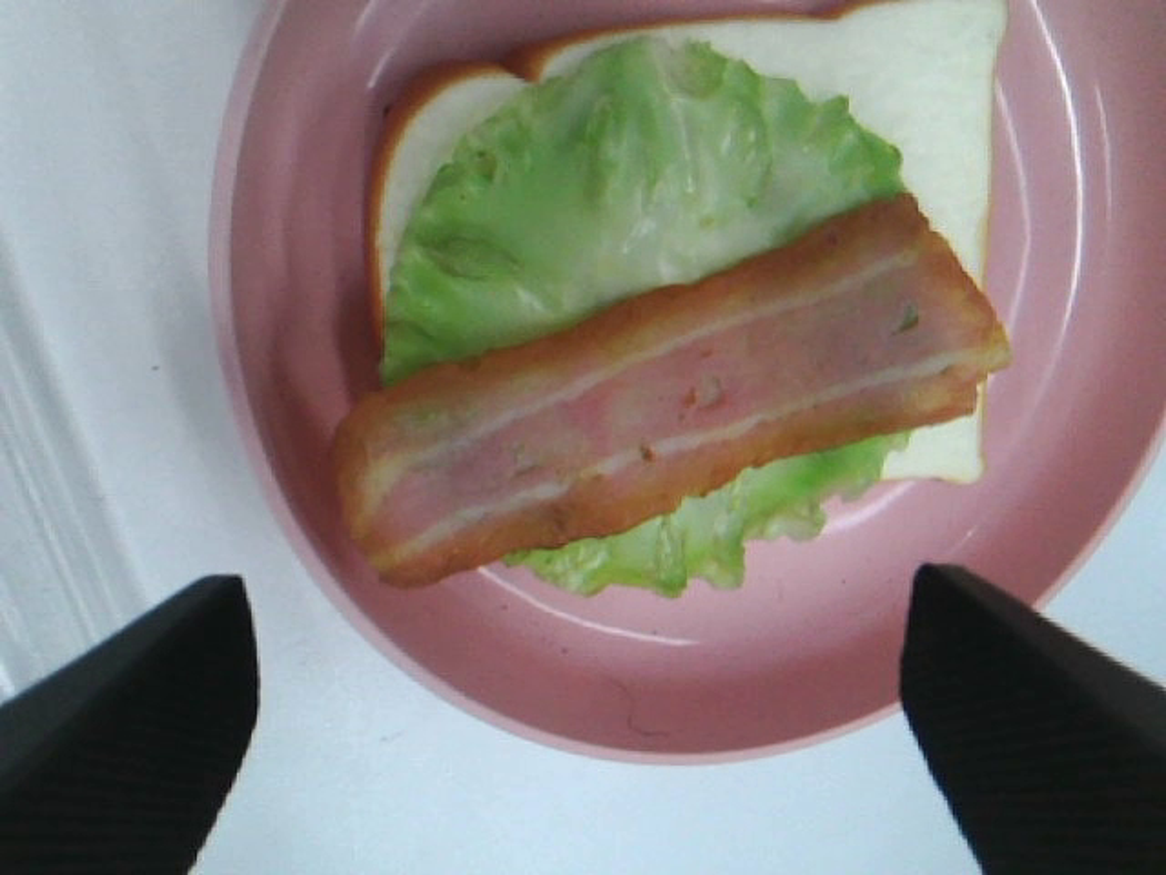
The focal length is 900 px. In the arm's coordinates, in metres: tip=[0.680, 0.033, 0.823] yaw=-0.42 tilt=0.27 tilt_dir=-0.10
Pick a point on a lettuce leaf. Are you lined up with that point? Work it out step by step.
Lettuce leaf: pixel (638, 172)
Where the gripper would land: (503, 488)
Error right in the image ≈ 0.026 m
Error up in the image ≈ 0.059 m
Image right, in the arm's axes = (cos(yaw), sin(yaw)) = (cos(-0.42), sin(-0.42)) = (0.913, -0.408)
Image up, in the arm's axes = (-sin(yaw), cos(yaw)) = (0.408, 0.913)
Move = error right * image right + error up * image up = 0.026 * (0.913, -0.408) + 0.059 * (0.408, 0.913) = (0.048, 0.043) m
New position = tip + move = (0.680, 0.033) + (0.048, 0.043) = (0.728, 0.076) m
Distance to move = sqrt(0.048^2 + 0.043^2) = 0.064 m
Lined up (within 0.02 m)? 0.064 >= 0.02, so no
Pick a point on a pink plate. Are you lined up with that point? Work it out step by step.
Pink plate: pixel (778, 664)
Where the gripper would land: (503, 488)
Error right in the image ≈ 0.071 m
Error up in the image ≈ -0.058 m
Image right, in the arm's axes = (cos(yaw), sin(yaw)) = (cos(-0.42), sin(-0.42)) = (0.913, -0.408)
Image up, in the arm's axes = (-sin(yaw), cos(yaw)) = (0.408, 0.913)
Move = error right * image right + error up * image up = 0.071 * (0.913, -0.408) + (-0.058) * (0.408, 0.913) = (0.041, -0.082) m
New position = tip + move = (0.680, 0.033) + (0.041, -0.082) = (0.721, -0.049) m
Distance to move = sqrt(0.041^2 + (-0.082)^2) = 0.092 m
Lined up (within 0.02 m)? 0.092 >= 0.02, so no
